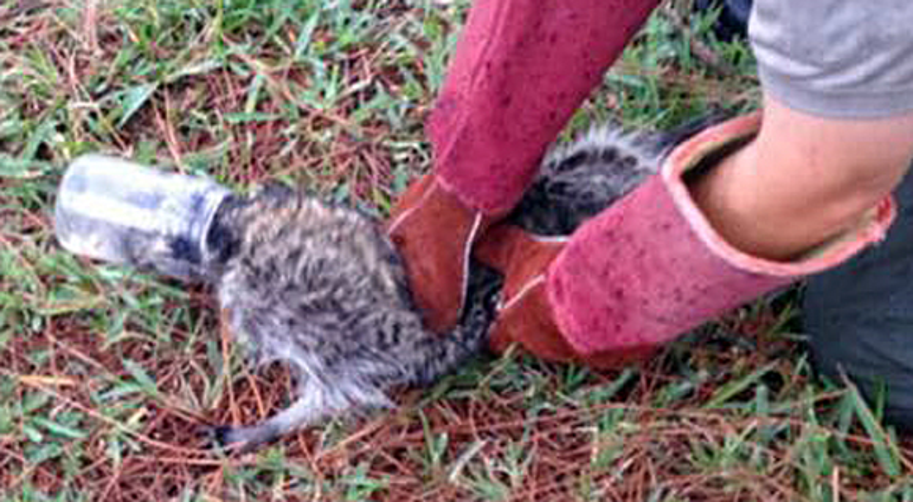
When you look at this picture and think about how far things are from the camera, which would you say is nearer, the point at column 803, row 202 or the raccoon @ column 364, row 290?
the point at column 803, row 202
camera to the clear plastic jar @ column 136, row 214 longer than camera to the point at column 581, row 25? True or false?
true
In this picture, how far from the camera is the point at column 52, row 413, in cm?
149.0cm
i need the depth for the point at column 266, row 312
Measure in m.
1.427m
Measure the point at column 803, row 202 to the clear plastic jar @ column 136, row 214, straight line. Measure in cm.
58.9cm
